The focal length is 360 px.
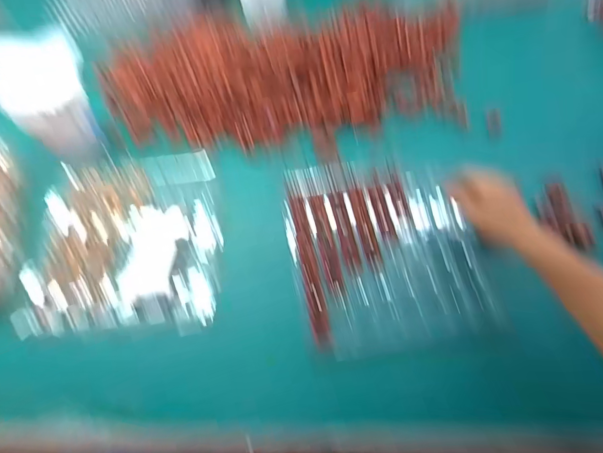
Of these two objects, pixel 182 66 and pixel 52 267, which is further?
pixel 182 66

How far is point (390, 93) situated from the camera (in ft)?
2.375

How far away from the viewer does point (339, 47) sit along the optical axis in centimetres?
70.4

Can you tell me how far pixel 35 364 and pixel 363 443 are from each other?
48.1cm

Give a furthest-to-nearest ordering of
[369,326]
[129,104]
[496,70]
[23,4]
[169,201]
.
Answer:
1. [496,70]
2. [23,4]
3. [129,104]
4. [169,201]
5. [369,326]

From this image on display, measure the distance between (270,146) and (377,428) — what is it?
19.28 inches

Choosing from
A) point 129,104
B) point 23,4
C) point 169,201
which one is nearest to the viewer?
point 169,201

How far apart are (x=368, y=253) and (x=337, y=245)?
50 mm

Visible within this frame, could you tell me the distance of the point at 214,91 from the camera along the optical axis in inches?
26.95

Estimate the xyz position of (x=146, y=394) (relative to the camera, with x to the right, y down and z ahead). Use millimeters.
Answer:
(-210, 225, 490)

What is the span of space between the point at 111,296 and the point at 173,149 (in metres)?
0.301

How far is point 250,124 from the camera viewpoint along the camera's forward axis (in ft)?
2.244

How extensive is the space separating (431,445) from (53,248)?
0.628m

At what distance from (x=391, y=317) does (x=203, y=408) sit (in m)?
0.293

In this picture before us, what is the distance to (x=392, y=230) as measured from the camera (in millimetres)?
581

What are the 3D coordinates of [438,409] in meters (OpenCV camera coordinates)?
(0.181, 0.243, 0.497)

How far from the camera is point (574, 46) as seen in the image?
3.078 feet

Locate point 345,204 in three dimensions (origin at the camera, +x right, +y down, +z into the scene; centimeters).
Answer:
(7.1, -3.7, 59.6)

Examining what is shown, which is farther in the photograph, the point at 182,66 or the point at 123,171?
the point at 182,66

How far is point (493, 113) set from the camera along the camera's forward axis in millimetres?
700

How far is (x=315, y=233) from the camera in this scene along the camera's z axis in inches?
23.05

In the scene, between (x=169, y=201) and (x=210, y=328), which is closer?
(x=210, y=328)

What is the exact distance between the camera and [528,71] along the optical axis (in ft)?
3.382
